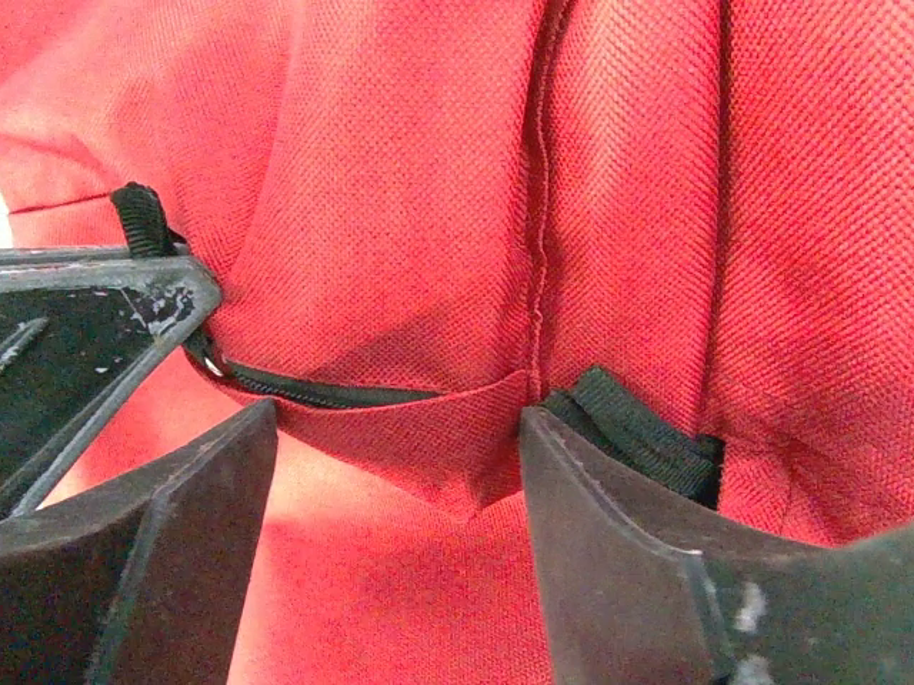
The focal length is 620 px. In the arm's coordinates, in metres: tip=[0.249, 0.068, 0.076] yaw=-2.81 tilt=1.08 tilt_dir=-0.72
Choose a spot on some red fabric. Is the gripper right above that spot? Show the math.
Red fabric: at (503, 193)
Spot straight below the gripper: (396, 417)
Gap right in the image: about 0.038 m
Gap up in the image: about 0.046 m
Image right, in the arm's axes = (cos(yaw), sin(yaw)) = (cos(-2.81), sin(-2.81)) = (-0.946, -0.326)
Image up, in the arm's axes = (-sin(yaw), cos(yaw)) = (0.326, -0.946)
Move = gap right * image right + gap up * image up = 0.038 * (-0.946, -0.326) + 0.046 * (0.326, -0.946) = (-0.021, -0.056) m
New position = tip + move = (0.249, 0.068) + (-0.021, -0.056) = (0.228, 0.012) m
Distance to move = sqrt((-0.021)^2 + (-0.056)^2) = 0.060 m
Lined up (within 0.02 m)? 0.060 >= 0.02, so no
